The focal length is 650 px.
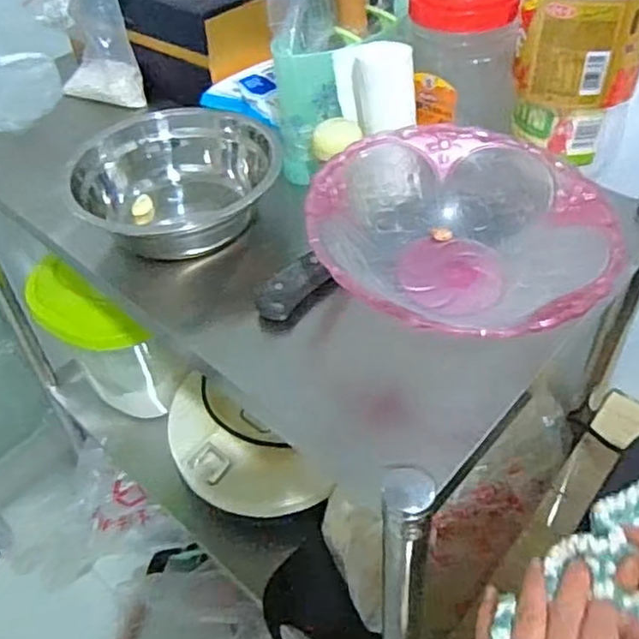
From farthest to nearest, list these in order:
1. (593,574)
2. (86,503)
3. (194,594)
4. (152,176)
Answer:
(86,503) > (194,594) > (152,176) > (593,574)

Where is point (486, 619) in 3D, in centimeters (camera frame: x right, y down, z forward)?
(9.7, 17.5, 40.3)

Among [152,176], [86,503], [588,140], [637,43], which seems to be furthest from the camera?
[86,503]

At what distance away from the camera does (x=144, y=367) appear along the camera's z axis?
3.253ft

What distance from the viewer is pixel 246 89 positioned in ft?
2.271

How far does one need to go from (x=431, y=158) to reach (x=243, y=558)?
59.0cm

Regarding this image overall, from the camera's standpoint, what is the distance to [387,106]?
560 millimetres

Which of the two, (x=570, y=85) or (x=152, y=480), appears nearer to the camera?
(x=570, y=85)

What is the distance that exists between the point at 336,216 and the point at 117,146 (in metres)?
0.218

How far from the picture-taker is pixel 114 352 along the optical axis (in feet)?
3.205

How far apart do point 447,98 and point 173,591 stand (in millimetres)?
877

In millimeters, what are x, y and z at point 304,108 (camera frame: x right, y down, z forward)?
(-14, -197, 592)

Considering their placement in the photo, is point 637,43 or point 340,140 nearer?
point 637,43

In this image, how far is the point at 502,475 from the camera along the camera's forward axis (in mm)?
696

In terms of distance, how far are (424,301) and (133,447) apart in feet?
2.470

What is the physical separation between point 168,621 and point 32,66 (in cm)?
85.4

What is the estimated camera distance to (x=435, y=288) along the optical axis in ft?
1.727

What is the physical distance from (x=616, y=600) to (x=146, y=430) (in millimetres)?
834

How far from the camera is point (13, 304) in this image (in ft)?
3.311

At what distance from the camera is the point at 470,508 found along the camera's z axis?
2.227ft

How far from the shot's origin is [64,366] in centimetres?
110.7

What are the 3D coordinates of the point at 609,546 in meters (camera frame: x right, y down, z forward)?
(0.171, 0.133, 0.406)

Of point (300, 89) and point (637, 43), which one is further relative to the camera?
point (300, 89)
